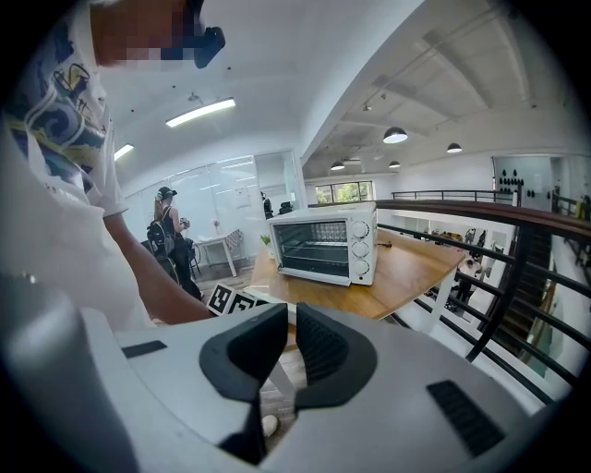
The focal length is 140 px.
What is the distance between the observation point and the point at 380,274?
0.49 metres

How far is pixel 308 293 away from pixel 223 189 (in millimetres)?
3216

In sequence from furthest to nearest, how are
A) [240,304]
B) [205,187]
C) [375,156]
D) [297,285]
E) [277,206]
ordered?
1. [375,156]
2. [277,206]
3. [205,187]
4. [297,285]
5. [240,304]

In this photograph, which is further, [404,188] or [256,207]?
[404,188]

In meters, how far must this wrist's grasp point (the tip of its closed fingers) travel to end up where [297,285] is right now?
0.47

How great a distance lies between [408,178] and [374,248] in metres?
6.21

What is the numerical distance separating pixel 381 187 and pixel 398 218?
162.7 centimetres

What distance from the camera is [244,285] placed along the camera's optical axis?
211.3 centimetres

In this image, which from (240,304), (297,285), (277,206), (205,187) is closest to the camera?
(240,304)

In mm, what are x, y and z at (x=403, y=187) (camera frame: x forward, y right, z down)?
(4756, 4403, -1973)

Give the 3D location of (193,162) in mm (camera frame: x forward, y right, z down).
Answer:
(2536, -2319, -1652)

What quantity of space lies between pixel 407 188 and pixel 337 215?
6302 millimetres

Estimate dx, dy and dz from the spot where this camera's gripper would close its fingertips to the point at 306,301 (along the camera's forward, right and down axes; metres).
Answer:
(0.341, 0.042, 0.173)

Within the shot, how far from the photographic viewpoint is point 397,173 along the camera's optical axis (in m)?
4.84

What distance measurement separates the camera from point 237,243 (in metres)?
2.92

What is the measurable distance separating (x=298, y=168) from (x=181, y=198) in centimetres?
286.8

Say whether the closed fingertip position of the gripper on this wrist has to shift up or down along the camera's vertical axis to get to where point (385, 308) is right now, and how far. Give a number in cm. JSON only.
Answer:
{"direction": "down", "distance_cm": 16.0}

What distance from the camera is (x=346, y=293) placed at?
0.44 meters

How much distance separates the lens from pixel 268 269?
0.74 metres

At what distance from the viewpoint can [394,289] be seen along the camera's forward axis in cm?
39.5

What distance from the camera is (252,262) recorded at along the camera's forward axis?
2.92 m

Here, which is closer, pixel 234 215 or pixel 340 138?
pixel 234 215

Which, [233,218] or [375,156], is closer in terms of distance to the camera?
[233,218]

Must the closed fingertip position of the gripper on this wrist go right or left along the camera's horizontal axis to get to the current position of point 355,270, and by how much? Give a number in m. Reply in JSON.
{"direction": "right", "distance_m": 0.203}

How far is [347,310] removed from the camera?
14.52 inches

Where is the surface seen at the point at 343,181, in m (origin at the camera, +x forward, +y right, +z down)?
(4.974, 1.792, -2.036)

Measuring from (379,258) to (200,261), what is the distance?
3647 millimetres
